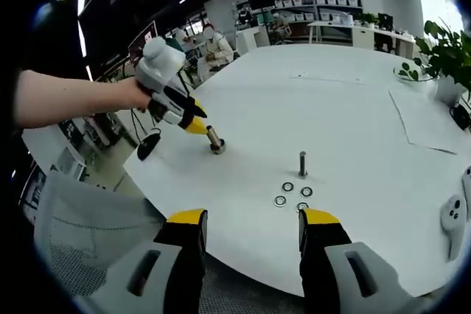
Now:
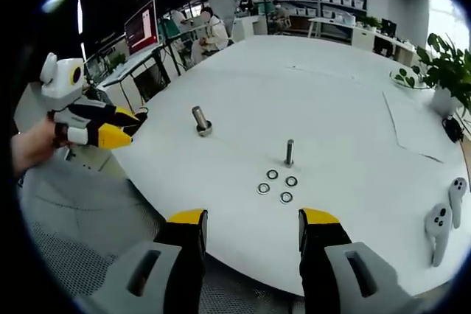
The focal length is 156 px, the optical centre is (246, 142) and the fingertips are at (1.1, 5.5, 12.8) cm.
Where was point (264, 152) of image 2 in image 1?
[278, 166]
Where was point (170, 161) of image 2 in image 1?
[187, 180]
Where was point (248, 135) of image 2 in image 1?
[261, 150]
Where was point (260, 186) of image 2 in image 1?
[277, 199]
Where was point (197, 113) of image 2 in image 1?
[210, 133]
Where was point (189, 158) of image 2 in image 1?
[205, 177]
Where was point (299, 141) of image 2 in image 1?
[311, 152]
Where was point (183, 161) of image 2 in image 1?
[200, 180]
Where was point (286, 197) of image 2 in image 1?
[303, 207]
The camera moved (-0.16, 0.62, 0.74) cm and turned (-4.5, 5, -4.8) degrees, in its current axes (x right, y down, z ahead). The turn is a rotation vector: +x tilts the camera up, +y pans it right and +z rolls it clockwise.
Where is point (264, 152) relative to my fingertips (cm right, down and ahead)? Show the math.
Match in image 1: (278, 166)
Lens distortion: small
With the camera's turn undone = (278, 166) rotated by (4.5, -5, 4.8) degrees = (262, 155)
Disparity in y = 155 − 152 = 3 px, too small to triangulate
Estimated depth ≈ 28.4 cm
Right of the camera = (x − centre x) × depth / focal length = (264 − 246) × 28.4 / 156 = 3.3 cm
Down from the camera = (y − centre y) × depth / focal length = (152 − 142) × 28.4 / 156 = 1.8 cm
Offset = (right, down, depth) − fingertips = (3.3, 1.8, 28.4) − (1.1, 5.5, 12.8) = (2.2, -3.7, 15.6) cm
If I closed now, would that point be between the fingertips? no
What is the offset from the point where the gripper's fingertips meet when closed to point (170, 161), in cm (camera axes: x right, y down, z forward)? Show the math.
Match in image 1: (187, 180)
Lens distortion: small
With the camera's turn undone = (187, 180) rotated by (4.5, -5, 4.8) degrees = (169, 163)
Disparity in y = 163 − 161 = 2 px, too small to triangulate
Estimated depth ≈ 30.9 cm
Right of the camera ≈ -16.5 cm
Down from the camera ≈ 4.0 cm
Offset = (right, down, depth) − fingertips = (-16.5, 4.0, 30.9) − (1.1, 5.5, 12.8) = (-17.6, -1.5, 18.1) cm
If I closed now, would that point be between the fingertips? no
